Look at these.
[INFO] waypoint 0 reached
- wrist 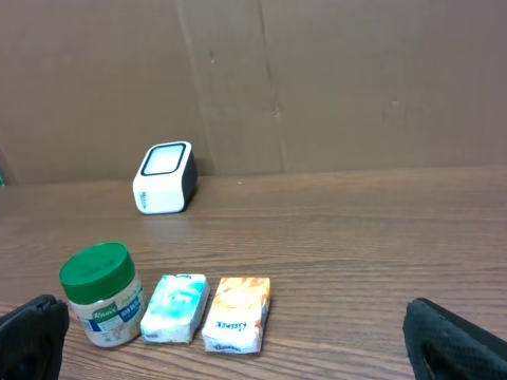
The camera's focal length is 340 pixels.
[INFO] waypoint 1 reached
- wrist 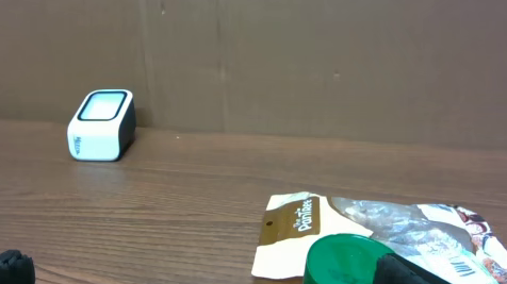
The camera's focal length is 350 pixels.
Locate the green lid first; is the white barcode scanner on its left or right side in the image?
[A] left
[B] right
[A]
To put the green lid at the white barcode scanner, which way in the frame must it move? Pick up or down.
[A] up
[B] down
[A]
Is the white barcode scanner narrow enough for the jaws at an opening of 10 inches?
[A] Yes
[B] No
[A]
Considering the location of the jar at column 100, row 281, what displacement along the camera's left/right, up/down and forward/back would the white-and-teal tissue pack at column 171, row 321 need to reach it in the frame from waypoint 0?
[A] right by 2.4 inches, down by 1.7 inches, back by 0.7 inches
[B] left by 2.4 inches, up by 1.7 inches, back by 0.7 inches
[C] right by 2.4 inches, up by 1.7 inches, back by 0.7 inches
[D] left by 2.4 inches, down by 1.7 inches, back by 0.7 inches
[B]
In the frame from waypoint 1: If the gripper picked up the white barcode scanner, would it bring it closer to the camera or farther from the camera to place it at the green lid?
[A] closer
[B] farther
[A]
